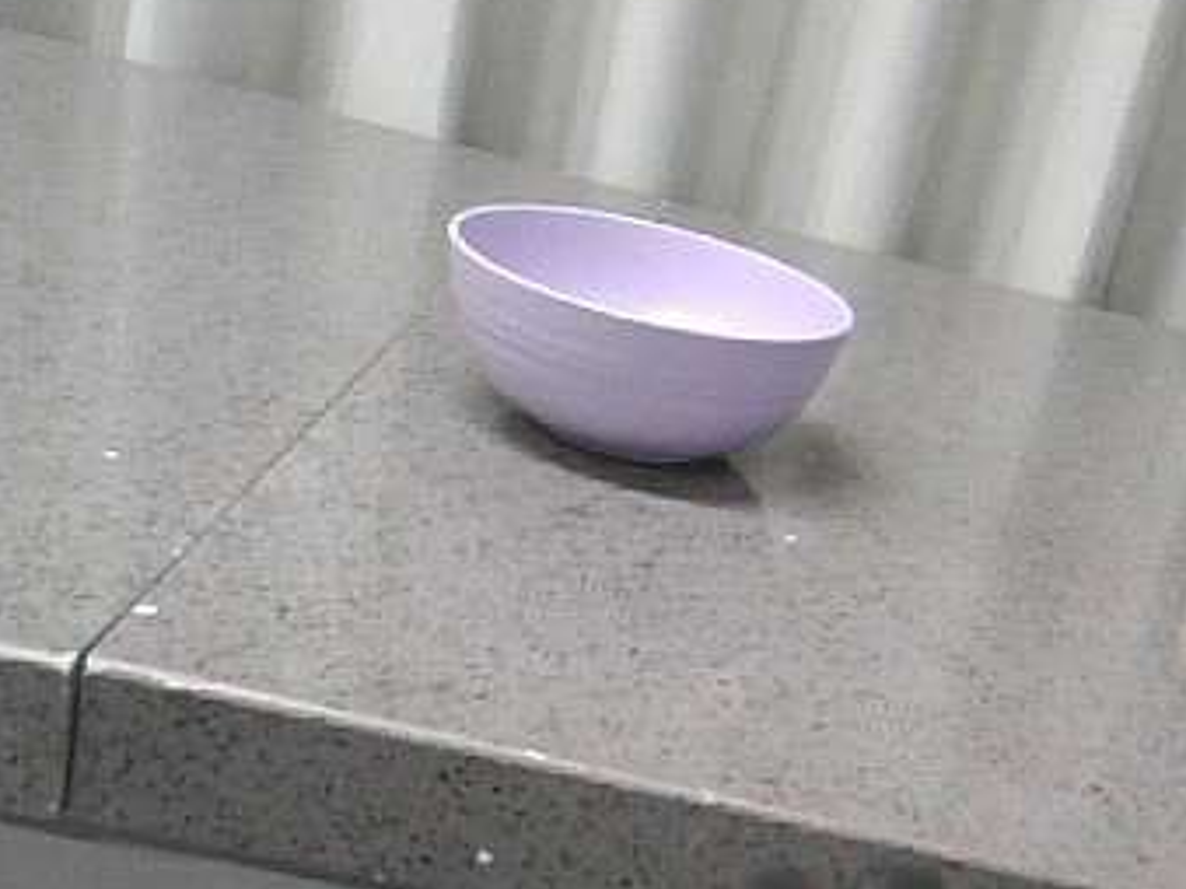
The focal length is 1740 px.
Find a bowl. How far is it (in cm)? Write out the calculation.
Pixel: (652, 341)
Edge pixels: (455, 301), (824, 379)
Apparent size = sqrt((824 - 455)^2 + (379 - 301)^2) = 377 px
Actual size ≈ 12.0 cm
Distance from the camera = focal length * actual size / apparent size = 1740 * 12.0 / 377 = 55.4 cm
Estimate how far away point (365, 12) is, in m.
0.97
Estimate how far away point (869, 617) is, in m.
0.51
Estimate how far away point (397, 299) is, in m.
0.68
